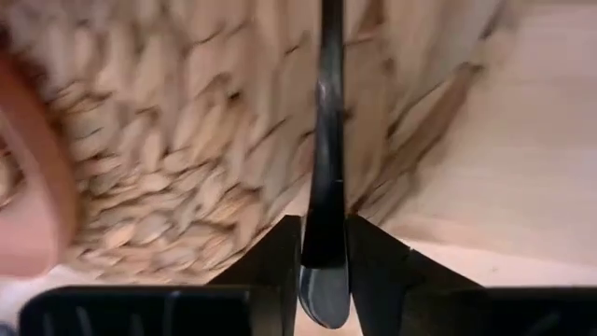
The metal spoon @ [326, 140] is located 3cm from the end effector's fingertips.
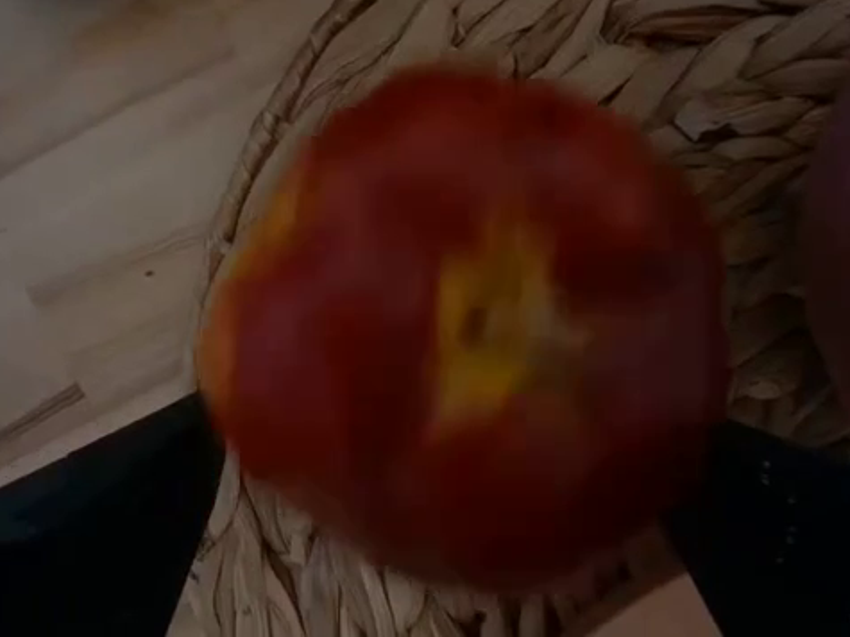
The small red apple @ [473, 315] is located 5cm from the end effector's fingertips.
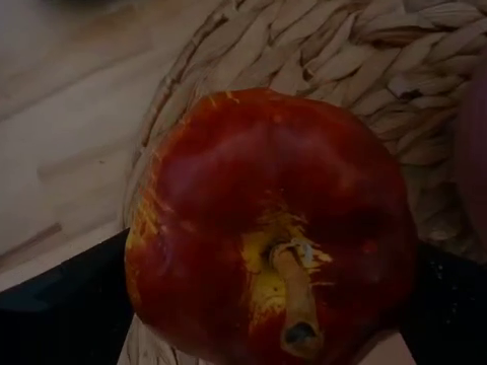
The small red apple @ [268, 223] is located 4cm from the end effector's fingertips.
